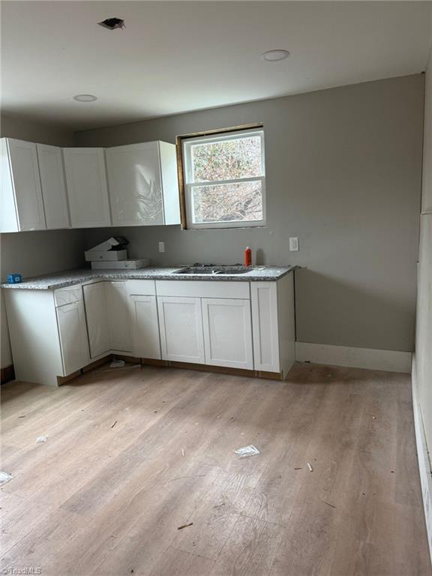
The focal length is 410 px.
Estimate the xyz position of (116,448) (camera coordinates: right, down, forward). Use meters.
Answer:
(-0.63, 1.01, 2.55)

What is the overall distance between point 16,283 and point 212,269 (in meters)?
1.75

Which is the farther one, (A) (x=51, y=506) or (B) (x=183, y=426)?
(B) (x=183, y=426)

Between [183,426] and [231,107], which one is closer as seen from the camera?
[183,426]

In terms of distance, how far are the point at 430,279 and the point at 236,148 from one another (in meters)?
2.43

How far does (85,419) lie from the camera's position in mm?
2949

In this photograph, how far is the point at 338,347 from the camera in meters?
3.63

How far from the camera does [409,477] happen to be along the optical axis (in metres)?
2.11

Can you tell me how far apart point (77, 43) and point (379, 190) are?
239 centimetres

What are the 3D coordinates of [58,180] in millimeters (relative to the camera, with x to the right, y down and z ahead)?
(-1509, -1029, 3877)

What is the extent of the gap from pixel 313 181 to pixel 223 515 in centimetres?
267

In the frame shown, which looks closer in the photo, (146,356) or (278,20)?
(278,20)

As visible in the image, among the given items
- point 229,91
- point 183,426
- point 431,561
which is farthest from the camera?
point 229,91

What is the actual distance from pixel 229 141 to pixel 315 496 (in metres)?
3.09

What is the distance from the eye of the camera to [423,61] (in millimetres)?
2740

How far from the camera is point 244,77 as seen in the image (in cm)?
294

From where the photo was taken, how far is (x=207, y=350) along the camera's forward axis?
141 inches

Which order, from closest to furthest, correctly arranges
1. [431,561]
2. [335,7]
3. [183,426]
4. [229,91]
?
[431,561] → [335,7] → [183,426] → [229,91]

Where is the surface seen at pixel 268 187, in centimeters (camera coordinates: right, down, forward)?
(47, -91, 369)

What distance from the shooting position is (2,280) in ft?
12.0

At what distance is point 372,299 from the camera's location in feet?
11.3

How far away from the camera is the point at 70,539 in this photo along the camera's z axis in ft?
5.99

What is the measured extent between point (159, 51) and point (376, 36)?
1252 mm
